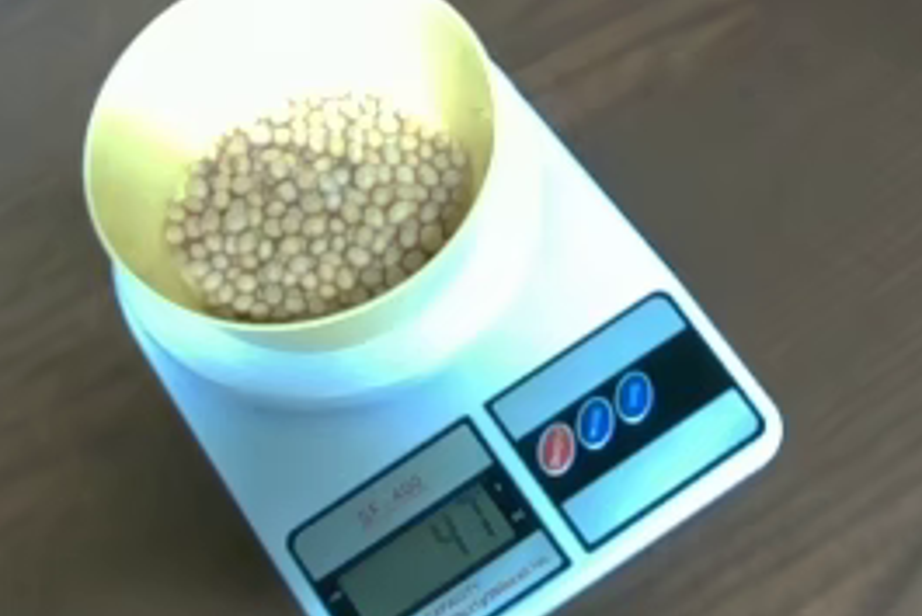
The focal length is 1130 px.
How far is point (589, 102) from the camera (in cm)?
40.3
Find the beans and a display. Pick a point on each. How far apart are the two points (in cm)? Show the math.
Beans: at (318, 200), depth: about 34.2 cm
Display: at (436, 555), depth: about 33.7 cm
Gap in the image plane: about 11.3 cm
Depth gap = 34.2 - 33.7 = 0.5 cm
Distance = sqrt(gap in the image plane^2 + depth gap^2) = sqrt(11.3^2 + 0.5^2) = 11.3 cm
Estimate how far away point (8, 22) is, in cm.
44.7
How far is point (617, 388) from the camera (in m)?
0.346
